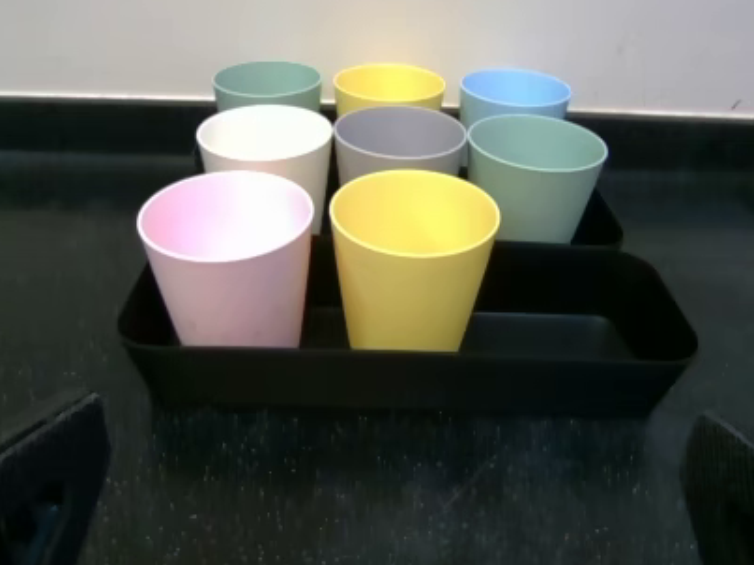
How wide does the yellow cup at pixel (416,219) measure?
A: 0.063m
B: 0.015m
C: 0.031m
A
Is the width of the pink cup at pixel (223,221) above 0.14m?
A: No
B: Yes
A
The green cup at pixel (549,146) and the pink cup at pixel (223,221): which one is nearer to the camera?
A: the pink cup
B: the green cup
A
